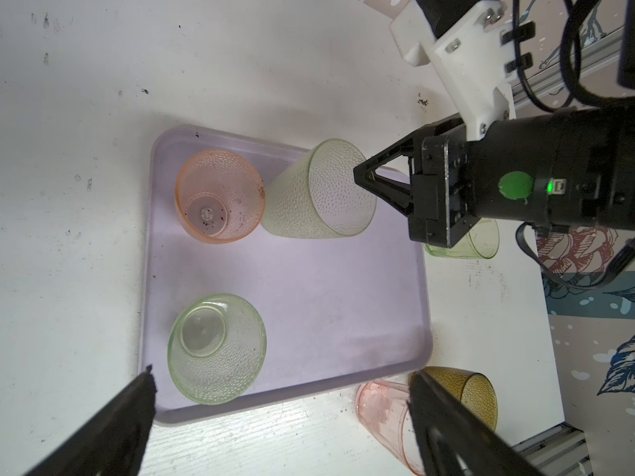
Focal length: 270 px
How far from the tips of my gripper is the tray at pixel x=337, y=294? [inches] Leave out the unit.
10
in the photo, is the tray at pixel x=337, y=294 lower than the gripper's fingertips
no
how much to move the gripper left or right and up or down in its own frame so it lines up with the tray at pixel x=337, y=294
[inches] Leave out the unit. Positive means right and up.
3, -5
